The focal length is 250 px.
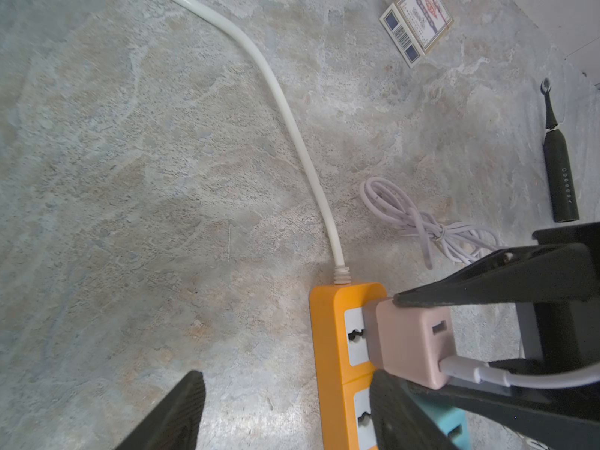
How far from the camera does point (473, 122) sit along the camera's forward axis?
330mm

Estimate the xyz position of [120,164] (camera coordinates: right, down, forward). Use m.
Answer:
(-0.103, -0.032, 0.141)

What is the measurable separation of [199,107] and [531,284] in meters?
0.206

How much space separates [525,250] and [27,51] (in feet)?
0.915

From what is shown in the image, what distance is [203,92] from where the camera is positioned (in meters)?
0.172

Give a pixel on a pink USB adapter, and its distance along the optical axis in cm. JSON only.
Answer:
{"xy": [410, 343], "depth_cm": 14.9}

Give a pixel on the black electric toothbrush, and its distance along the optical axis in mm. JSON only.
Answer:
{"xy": [562, 171], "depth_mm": 396}

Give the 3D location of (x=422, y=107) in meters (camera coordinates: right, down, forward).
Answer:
(0.132, -0.119, 0.285)

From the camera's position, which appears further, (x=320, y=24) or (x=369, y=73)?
(x=369, y=73)

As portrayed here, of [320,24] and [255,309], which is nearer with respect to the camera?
[255,309]

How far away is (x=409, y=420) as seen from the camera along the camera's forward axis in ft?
0.212

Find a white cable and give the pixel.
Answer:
[485,373]

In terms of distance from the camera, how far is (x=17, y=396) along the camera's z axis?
0.349 feet

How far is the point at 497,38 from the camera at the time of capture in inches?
15.75

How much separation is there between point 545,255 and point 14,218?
251 mm

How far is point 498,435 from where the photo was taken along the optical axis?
25.9 cm

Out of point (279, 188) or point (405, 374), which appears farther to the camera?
point (279, 188)

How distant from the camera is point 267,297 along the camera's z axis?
16.9cm

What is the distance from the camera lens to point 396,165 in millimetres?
250

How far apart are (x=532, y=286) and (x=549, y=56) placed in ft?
1.941
